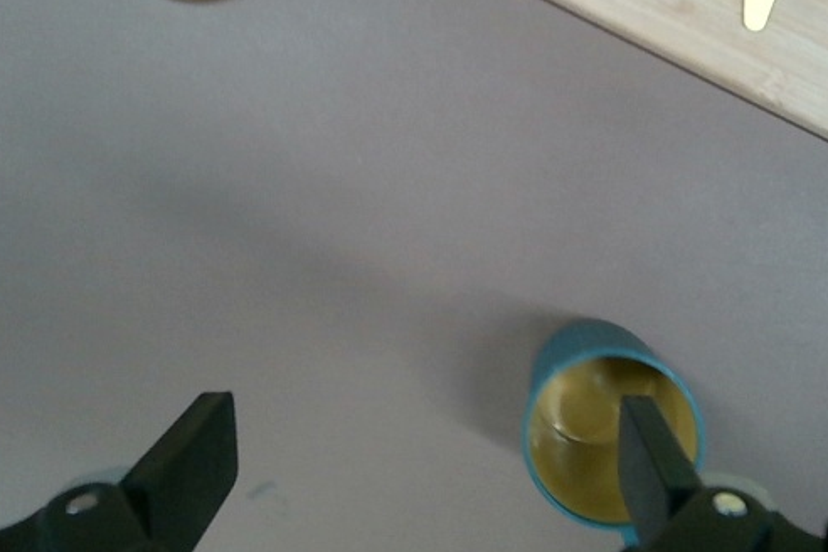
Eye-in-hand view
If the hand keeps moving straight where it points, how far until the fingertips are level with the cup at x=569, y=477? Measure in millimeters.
155
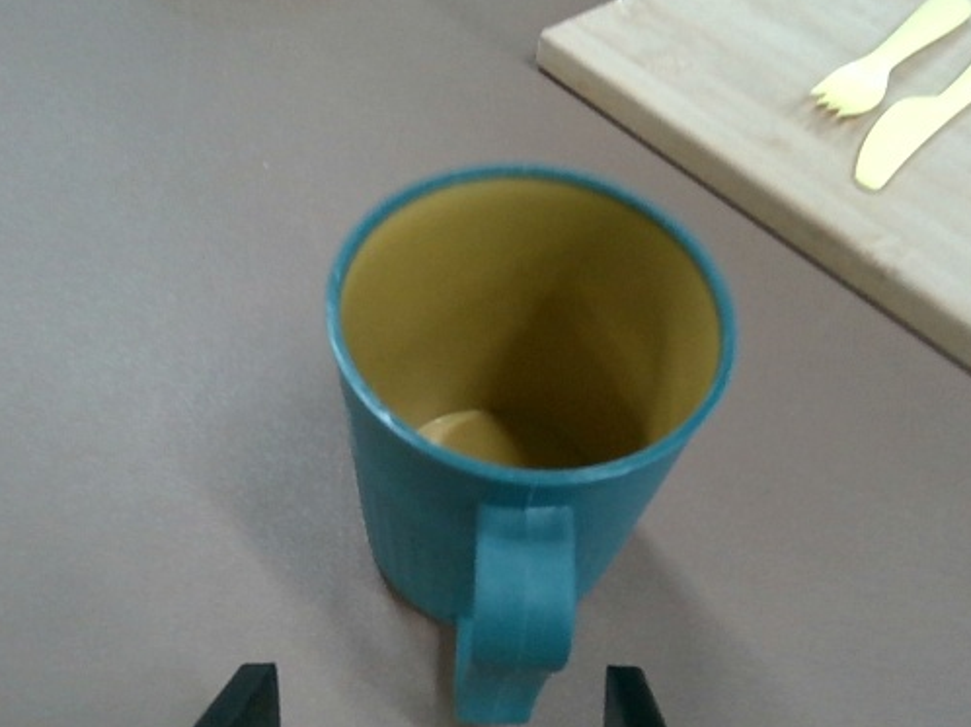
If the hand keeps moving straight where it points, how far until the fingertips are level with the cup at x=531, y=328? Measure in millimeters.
43
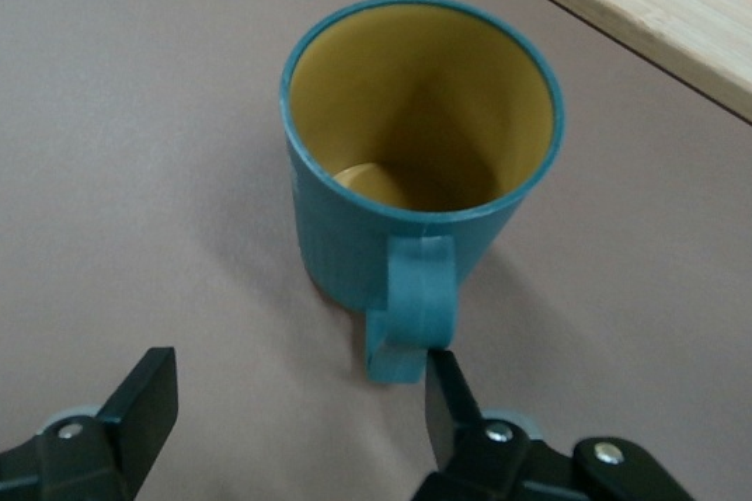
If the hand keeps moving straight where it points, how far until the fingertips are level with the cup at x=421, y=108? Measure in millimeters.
52
